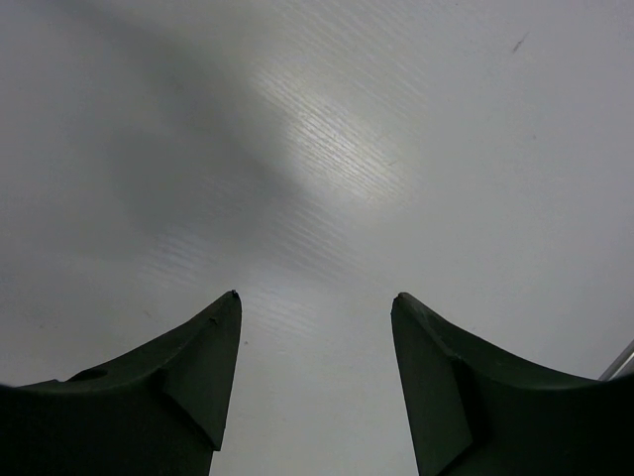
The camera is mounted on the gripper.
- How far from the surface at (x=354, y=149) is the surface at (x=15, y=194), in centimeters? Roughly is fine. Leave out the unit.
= 18
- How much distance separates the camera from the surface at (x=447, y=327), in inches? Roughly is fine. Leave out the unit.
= 4
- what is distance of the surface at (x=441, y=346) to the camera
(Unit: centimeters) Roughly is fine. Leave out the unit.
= 9
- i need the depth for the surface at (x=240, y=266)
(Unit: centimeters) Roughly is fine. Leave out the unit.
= 24
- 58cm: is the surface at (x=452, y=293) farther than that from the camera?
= no
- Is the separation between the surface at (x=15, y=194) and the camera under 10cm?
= no
